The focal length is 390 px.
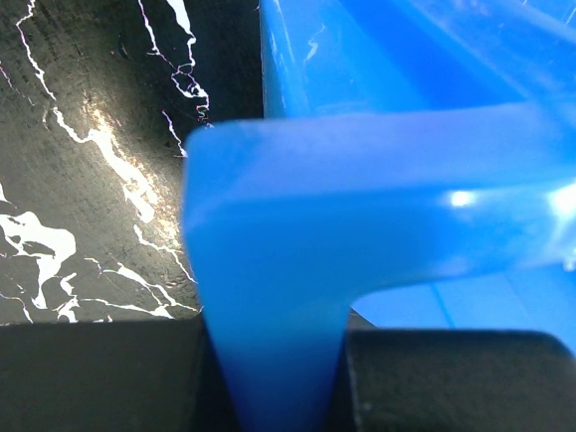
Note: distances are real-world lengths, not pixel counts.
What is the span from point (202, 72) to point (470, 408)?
0.568 feet

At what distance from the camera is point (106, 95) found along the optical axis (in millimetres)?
171

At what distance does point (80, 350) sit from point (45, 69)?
158mm

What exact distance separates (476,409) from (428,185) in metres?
0.025

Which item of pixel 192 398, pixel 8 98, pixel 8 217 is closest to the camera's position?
pixel 192 398

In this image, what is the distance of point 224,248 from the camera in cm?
4.5

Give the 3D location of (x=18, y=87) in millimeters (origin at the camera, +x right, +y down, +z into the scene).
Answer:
(-112, -53, 160)

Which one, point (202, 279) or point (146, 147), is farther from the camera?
point (146, 147)

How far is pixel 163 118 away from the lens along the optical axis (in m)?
0.182

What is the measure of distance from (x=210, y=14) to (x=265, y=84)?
0.038 meters

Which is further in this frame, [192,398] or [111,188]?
[111,188]

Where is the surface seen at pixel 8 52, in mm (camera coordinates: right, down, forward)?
(-111, -65, 153)

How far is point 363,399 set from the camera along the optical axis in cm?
4.1

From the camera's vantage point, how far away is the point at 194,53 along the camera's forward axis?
0.569ft

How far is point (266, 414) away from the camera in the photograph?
6.4cm

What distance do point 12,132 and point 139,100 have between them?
5.5cm

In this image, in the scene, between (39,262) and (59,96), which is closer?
(59,96)

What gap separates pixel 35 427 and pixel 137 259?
0.597 feet

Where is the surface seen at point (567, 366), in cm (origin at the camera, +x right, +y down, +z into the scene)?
(3.1, 1.7, 4.3)

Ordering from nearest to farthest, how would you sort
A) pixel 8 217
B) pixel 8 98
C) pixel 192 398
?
pixel 192 398
pixel 8 98
pixel 8 217

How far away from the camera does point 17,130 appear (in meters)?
0.167

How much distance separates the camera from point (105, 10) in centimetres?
15.7

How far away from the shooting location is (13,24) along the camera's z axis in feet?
0.492
